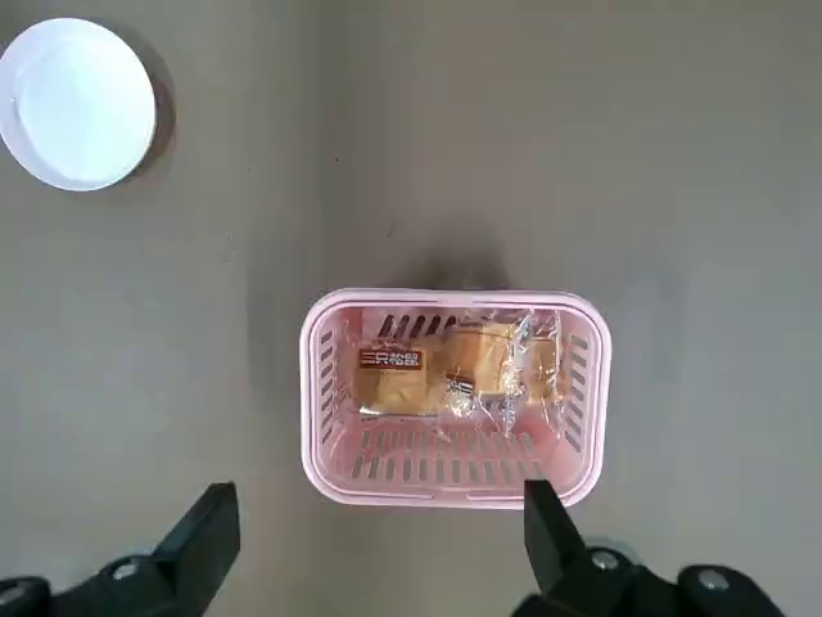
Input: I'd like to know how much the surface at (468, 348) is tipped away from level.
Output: approximately 62 deg
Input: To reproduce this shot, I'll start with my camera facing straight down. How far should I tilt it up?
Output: approximately 8 deg
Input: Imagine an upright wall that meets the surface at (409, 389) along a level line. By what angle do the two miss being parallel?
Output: approximately 85 deg
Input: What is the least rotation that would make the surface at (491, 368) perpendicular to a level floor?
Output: approximately 85 deg
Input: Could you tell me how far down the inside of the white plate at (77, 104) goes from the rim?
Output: approximately 1.1 cm
